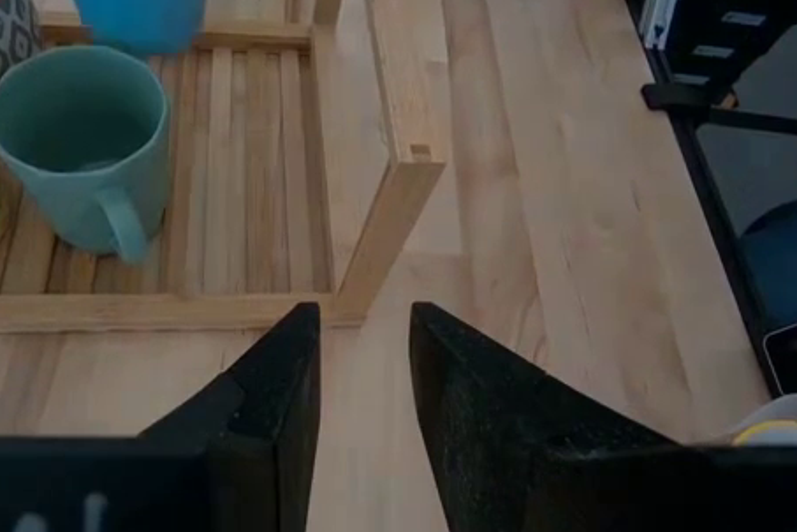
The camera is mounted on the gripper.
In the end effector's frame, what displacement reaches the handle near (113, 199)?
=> left: 4.5 in, down: 0.9 in and forward: 6.8 in
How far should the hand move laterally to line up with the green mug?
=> left: 6.1 in
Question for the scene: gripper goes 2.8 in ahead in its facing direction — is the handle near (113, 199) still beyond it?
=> yes
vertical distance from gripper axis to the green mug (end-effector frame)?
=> up: 0.5 in
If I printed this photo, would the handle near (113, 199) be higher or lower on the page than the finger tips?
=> higher
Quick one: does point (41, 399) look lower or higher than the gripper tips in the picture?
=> lower
